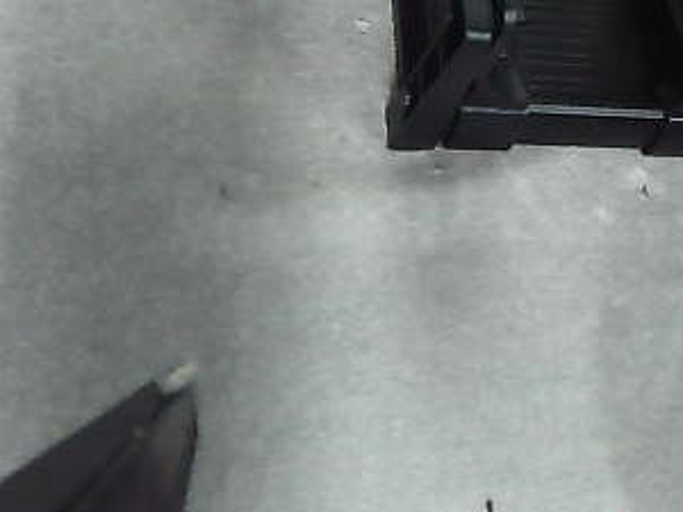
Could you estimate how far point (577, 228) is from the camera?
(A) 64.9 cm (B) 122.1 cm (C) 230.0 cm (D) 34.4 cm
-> D
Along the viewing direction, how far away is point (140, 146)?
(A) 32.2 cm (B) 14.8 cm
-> A
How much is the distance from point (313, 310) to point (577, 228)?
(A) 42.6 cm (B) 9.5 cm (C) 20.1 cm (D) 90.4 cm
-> B
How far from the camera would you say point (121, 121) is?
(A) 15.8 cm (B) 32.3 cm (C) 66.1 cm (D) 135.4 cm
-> B
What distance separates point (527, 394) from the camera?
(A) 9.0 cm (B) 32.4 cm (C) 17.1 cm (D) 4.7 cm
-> B
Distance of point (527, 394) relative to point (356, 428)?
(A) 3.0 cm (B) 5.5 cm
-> B
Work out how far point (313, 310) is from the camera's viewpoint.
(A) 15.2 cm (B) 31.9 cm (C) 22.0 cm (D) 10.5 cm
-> B
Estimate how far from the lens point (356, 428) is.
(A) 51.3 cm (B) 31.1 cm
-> B
